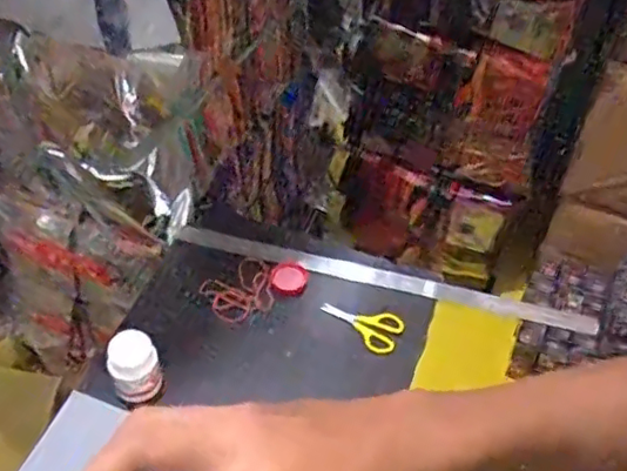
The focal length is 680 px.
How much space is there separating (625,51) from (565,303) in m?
0.631

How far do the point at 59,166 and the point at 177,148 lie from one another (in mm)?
175

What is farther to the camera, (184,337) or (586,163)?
(586,163)

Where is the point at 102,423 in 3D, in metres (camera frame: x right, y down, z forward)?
(-0.270, 0.241, 0.873)

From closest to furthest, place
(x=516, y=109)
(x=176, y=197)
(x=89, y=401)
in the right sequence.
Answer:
(x=89, y=401) < (x=176, y=197) < (x=516, y=109)

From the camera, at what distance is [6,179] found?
3.668 ft

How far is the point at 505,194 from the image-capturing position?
1704 millimetres

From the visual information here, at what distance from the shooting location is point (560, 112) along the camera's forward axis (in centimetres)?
148.7

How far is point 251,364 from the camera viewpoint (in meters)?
0.944

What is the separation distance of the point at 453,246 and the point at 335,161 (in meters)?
0.387

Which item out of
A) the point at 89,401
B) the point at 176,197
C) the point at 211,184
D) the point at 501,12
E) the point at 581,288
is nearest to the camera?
the point at 89,401

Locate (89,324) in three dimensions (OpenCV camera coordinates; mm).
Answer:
(-425, 170, 1293)

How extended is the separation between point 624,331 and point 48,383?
1.266 meters

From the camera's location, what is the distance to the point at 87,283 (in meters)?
1.181

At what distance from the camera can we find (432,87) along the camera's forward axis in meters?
1.540

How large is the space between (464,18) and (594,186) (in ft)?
1.736

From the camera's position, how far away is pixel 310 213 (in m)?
1.839

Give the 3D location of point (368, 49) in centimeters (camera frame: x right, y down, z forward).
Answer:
(12.2, -41.3, 151.1)

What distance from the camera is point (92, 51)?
2.721 feet

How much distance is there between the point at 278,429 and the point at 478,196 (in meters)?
1.475

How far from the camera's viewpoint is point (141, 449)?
280 millimetres

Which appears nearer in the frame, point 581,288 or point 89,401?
point 89,401

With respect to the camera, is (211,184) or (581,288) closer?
(211,184)
